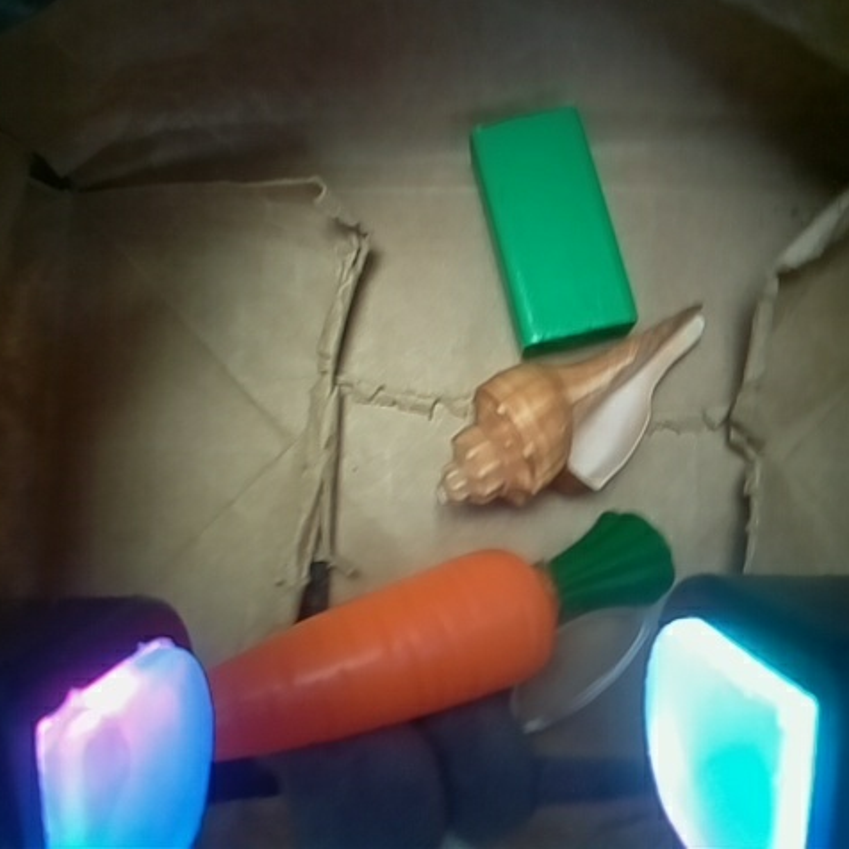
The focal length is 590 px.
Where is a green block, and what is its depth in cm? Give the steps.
Pixel: (546, 207)
Opposite edges: (524, 118), (582, 344)
Size in pixels = sqrt((582 - 524)^2 + (344 - 118)^2) = 233 px
True size: about 6.2 cm
Distance = focal length * true size / size in pixels = 590 * 6.2 / 233 = 15.7 cm
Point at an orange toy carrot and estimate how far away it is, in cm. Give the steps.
Pixel: (455, 634)
Opposite edges: (414, 575), (460, 702)
Size in pixels = sqrt((460 - 414)^2 + (702 - 575)^2) = 135 px
True size: about 2.8 cm
Distance = focal length * true size / size in pixels = 590 * 2.8 / 135 = 12.2 cm
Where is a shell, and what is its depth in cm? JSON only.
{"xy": [514, 446], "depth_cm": 12.7}
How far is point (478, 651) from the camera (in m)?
0.12
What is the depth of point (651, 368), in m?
0.15
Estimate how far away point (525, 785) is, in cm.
12.3
